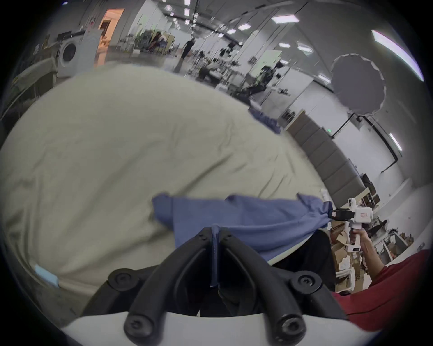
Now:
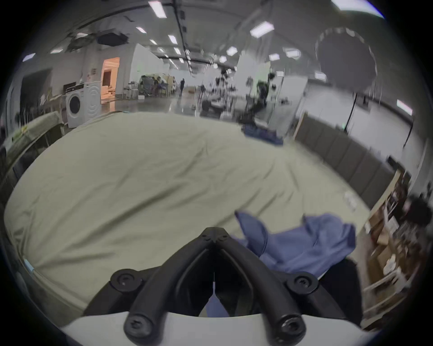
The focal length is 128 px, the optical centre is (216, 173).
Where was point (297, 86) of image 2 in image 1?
[300, 81]
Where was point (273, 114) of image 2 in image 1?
[268, 99]
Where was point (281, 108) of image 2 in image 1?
[277, 96]
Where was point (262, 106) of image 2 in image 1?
[261, 89]
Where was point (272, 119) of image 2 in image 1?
[266, 103]
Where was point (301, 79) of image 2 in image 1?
[307, 77]
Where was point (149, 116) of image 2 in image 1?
[164, 75]
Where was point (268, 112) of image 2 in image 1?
[263, 95]
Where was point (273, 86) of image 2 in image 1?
[278, 75]
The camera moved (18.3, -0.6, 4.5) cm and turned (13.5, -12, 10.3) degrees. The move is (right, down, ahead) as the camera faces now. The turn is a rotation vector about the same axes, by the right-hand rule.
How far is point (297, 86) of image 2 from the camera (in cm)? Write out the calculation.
In image 1: (300, 81)
Lens distortion: too large to triangulate
Depth ~ 213.1 cm
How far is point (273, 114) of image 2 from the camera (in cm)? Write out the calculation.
In image 1: (268, 99)
Lens distortion: too large to triangulate
Depth ~ 315.4 cm
